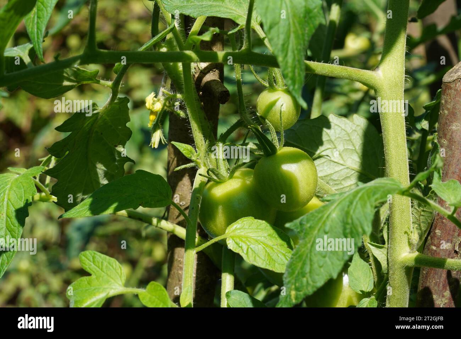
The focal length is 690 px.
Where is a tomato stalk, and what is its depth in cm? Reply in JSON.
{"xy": [192, 240], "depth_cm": 54.8}
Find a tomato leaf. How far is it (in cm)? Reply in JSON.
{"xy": [335, 228], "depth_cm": 45.4}
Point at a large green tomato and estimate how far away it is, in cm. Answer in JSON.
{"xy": [232, 203], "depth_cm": 57.5}
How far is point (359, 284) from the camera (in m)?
0.56
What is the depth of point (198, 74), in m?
0.66
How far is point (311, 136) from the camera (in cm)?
69.2
